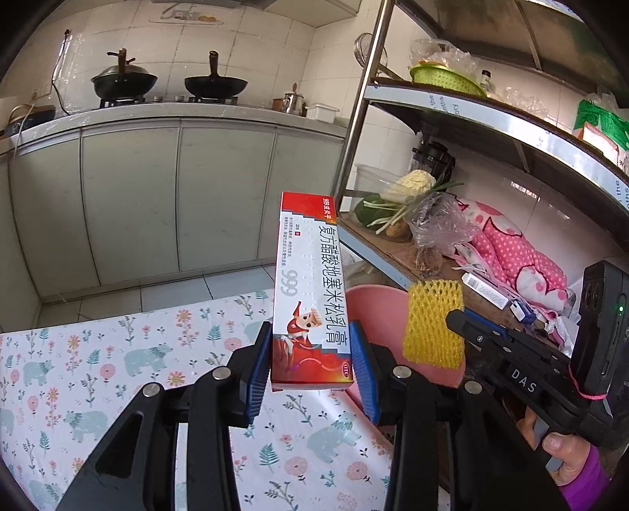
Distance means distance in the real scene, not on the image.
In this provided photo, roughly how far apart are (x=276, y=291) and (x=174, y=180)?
87.5 centimetres

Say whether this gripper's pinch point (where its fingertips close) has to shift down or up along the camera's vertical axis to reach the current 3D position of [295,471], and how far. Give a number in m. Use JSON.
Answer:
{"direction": "down", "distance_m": 0.161}

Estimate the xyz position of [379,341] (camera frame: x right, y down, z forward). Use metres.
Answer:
(0.131, 0.146, 0.450)

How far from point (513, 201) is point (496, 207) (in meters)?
0.07

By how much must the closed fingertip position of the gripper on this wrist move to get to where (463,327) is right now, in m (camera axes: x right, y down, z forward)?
(0.126, 0.015, 0.039)

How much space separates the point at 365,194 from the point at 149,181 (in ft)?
2.47

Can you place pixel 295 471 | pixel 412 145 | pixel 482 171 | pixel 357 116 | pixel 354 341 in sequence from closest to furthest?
pixel 354 341
pixel 295 471
pixel 357 116
pixel 482 171
pixel 412 145

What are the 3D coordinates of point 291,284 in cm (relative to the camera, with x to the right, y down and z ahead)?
(-1.2, 0.9, 13.0)

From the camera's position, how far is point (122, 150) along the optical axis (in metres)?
0.57

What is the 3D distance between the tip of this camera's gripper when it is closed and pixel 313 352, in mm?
23

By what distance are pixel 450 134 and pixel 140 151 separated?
1.10 meters

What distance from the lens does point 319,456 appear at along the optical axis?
0.620ft

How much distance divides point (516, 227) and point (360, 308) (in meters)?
0.56

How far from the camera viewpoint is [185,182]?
2.607 ft

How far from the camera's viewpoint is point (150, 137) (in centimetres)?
61.5

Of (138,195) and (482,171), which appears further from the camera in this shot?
(138,195)

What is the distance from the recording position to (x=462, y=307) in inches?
7.32

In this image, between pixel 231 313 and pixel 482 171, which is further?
pixel 482 171

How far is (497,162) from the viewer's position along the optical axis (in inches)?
21.81

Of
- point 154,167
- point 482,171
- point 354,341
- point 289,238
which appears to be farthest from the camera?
point 154,167

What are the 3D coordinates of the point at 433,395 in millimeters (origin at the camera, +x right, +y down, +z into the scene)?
(39, 41, 63)

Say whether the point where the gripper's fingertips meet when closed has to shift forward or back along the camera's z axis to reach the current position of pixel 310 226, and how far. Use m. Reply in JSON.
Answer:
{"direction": "forward", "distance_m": 0.027}

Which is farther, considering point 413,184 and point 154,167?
point 154,167

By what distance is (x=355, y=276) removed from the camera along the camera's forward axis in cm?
71.2

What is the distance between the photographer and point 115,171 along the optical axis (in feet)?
1.96

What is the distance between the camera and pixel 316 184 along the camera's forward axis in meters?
1.15

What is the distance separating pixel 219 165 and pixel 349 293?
766 mm
